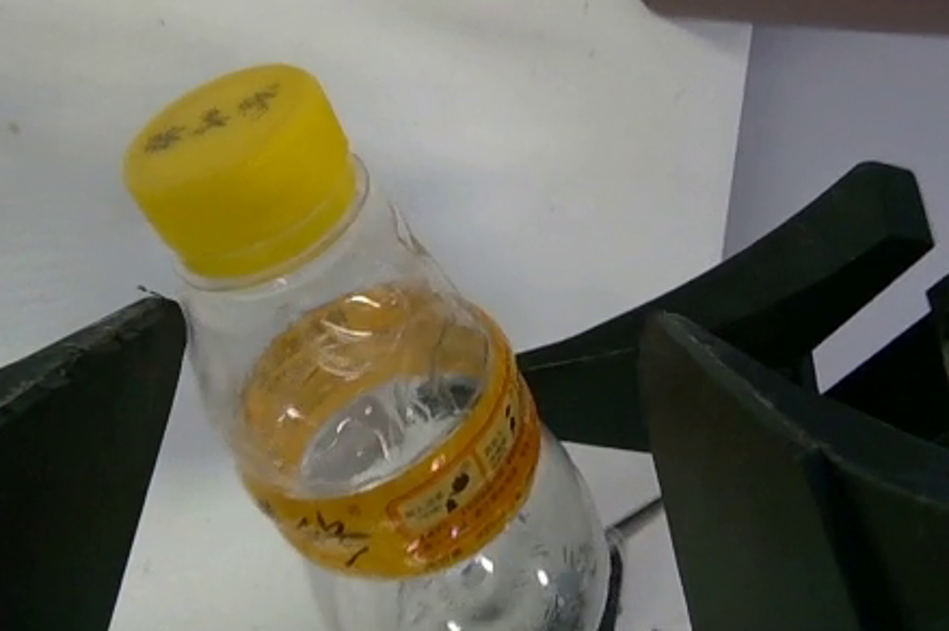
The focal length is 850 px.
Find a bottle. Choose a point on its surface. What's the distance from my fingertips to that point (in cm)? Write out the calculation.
Where the fingertips would meet: at (406, 325), depth ≈ 14.9 cm
Bottle: at (366, 396), depth ≈ 14.5 cm
Forward = object depth − fingertip depth = 14.5 − 14.9 = -0.4 cm
Right of the fingertips ≈ -0.7 cm
Down from the fingertips ≈ 1.2 cm
Straight-line distance = √(forward² + right² + down²) = √((-0.4)² + (-0.7)² + 1.2²) = 1.4 cm
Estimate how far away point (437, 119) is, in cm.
42.1
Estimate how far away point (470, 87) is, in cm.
43.6
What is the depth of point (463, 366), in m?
0.154
